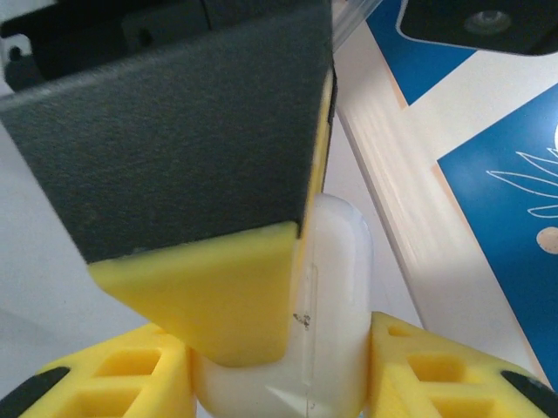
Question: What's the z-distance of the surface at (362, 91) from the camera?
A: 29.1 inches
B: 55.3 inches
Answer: A

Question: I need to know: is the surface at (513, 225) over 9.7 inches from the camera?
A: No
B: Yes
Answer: B

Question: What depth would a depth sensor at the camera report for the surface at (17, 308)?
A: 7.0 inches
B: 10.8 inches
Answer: B

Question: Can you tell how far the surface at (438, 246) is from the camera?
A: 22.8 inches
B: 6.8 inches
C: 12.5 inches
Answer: A

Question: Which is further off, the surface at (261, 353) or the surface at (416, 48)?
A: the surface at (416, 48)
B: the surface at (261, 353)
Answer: A

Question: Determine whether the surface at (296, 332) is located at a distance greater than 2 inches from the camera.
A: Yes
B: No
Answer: A

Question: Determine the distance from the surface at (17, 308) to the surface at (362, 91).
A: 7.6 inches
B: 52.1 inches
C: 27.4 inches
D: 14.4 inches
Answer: C

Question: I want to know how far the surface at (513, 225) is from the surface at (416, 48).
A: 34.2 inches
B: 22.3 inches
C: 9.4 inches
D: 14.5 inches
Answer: D

